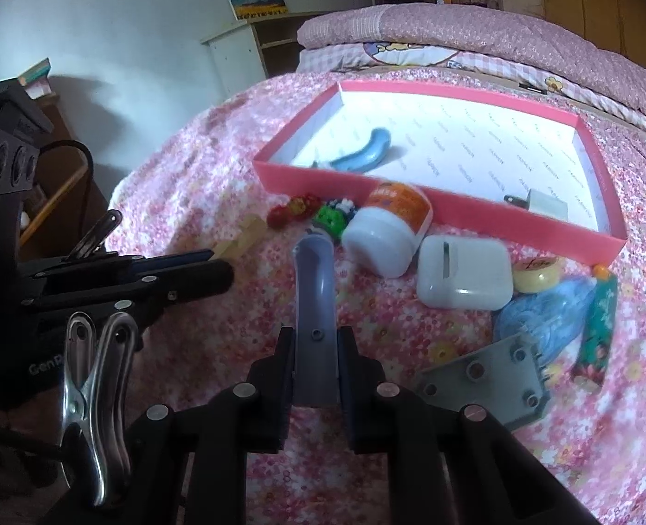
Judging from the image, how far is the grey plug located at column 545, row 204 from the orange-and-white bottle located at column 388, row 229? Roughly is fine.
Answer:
11 cm
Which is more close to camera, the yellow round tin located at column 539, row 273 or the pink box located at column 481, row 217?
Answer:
the yellow round tin
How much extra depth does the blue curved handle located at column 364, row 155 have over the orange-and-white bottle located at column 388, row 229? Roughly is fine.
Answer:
7 cm
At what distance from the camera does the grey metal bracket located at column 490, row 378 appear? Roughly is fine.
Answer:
11 cm
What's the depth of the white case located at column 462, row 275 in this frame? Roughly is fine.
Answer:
13 cm
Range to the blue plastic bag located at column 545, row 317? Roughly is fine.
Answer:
11 cm
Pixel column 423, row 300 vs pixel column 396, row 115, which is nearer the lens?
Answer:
pixel column 423, row 300
